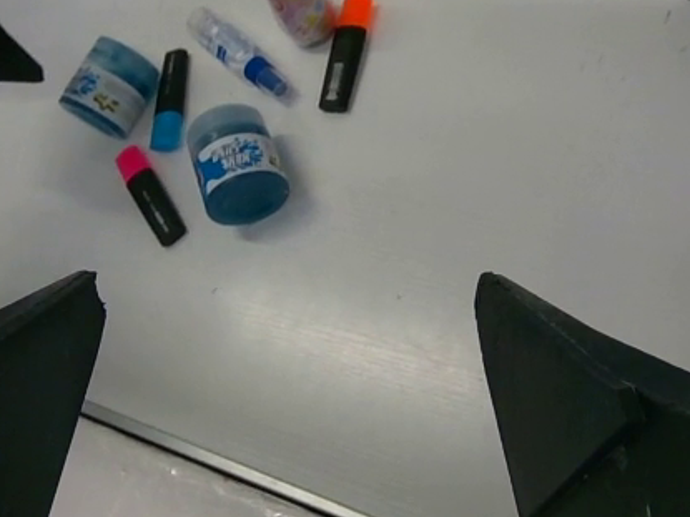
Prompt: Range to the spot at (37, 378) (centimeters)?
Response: About 11.4 centimeters.

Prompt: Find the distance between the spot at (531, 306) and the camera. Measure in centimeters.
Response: About 12.0 centimeters.

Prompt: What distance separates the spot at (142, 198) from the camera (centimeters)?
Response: About 53.9 centimeters.

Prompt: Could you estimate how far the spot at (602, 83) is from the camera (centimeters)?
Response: About 44.6 centimeters.

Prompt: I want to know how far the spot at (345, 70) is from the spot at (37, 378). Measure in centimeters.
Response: About 43.3 centimeters.

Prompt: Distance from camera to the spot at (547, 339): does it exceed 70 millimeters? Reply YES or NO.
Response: YES.

